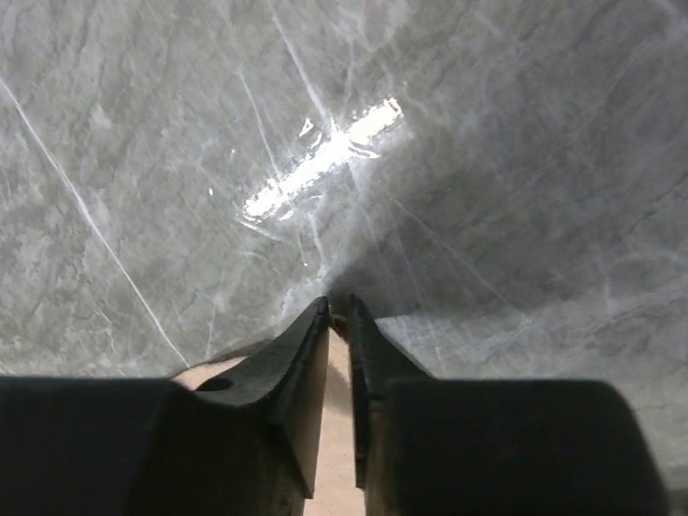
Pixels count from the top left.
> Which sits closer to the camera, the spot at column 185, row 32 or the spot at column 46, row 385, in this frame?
the spot at column 46, row 385
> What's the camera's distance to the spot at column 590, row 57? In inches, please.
approx. 3.8 inches
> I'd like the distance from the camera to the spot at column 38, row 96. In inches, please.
approx. 6.0 inches
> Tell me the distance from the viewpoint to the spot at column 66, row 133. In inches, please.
approx. 6.2 inches
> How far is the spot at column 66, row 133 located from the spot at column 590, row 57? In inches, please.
approx. 6.8 inches
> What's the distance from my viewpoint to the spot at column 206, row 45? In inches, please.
approx. 4.8 inches
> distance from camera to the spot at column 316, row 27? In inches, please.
approx. 4.4 inches
